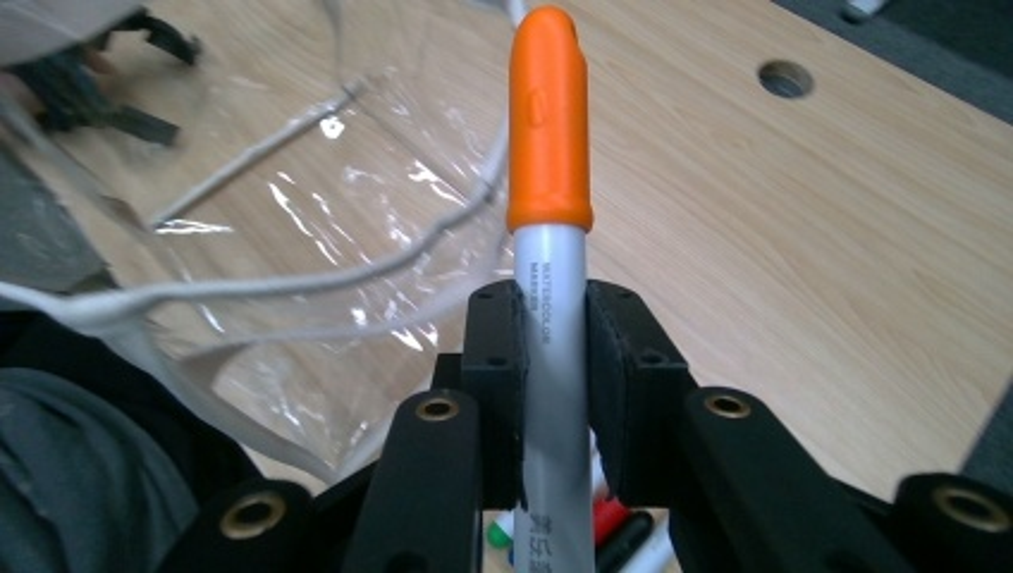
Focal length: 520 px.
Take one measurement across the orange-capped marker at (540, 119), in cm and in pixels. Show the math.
Actual span ≈ 2.0 cm
Opposite edges: (510, 119), (586, 119)
Apparent span = 586 - 510 = 76 px
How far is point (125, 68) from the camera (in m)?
0.46
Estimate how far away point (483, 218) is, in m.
0.39
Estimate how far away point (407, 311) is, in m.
0.35
